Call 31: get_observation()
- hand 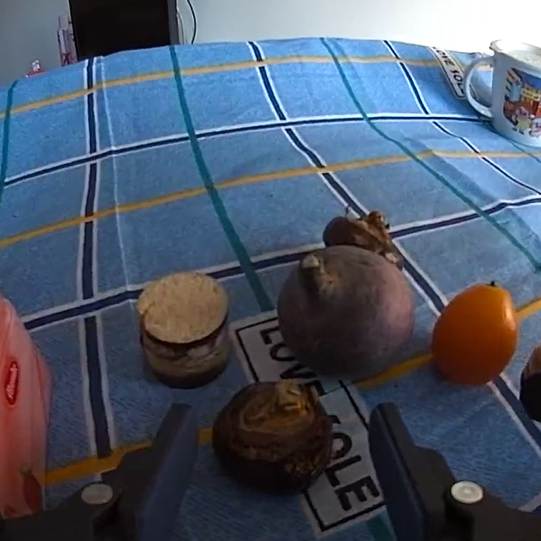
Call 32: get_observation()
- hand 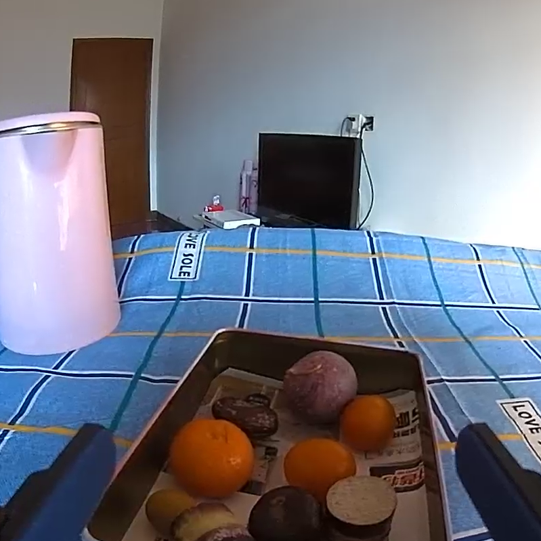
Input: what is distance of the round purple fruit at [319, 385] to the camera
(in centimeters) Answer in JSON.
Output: {"result_cm": 25.0}
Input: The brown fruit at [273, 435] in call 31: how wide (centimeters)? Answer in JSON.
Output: {"result_cm": 3.7}
